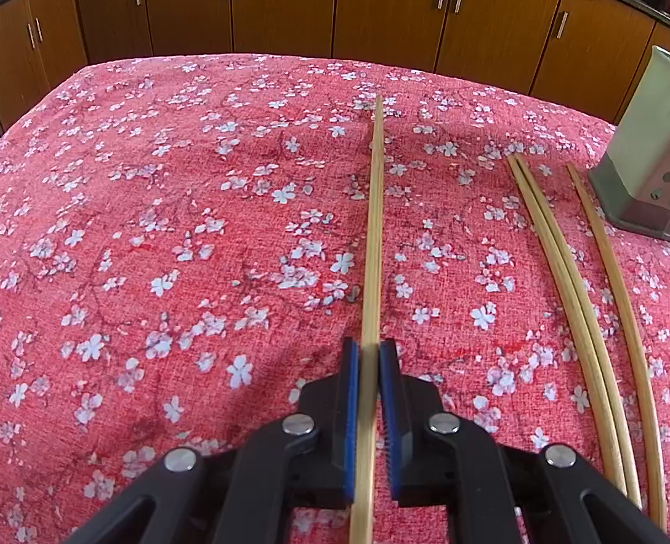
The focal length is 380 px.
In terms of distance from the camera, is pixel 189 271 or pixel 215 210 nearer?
pixel 189 271

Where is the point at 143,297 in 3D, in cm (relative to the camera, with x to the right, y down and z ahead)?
(-7.6, 1.0, 13.6)

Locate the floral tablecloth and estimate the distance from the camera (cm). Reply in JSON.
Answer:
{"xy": [121, 228], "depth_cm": 15.7}

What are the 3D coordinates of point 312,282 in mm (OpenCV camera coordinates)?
(-9, 4, 145)

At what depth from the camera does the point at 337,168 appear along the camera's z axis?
187mm

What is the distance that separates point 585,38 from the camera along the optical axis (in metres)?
0.920

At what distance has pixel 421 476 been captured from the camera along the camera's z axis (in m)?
0.067

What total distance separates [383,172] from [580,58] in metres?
1.367

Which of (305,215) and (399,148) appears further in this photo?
(399,148)

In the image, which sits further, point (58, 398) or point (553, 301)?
point (553, 301)

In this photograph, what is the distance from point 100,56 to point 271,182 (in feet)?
5.638

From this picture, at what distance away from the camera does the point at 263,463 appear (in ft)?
0.219

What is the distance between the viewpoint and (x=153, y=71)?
262 millimetres

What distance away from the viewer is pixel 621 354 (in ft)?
0.423

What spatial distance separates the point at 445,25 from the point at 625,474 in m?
1.324

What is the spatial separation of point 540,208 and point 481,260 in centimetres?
5.6

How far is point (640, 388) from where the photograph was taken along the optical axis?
11.6 cm

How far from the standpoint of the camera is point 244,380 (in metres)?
0.120
